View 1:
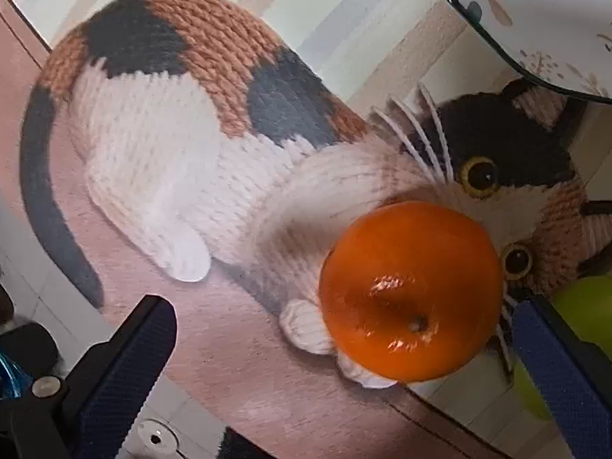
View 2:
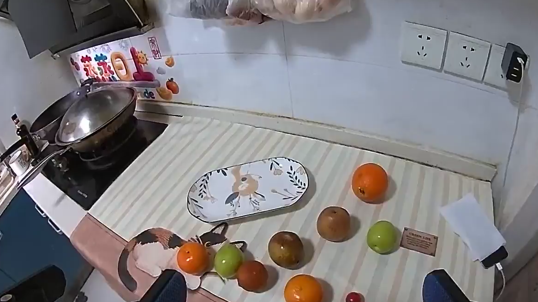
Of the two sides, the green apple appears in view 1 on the right.
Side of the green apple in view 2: right.
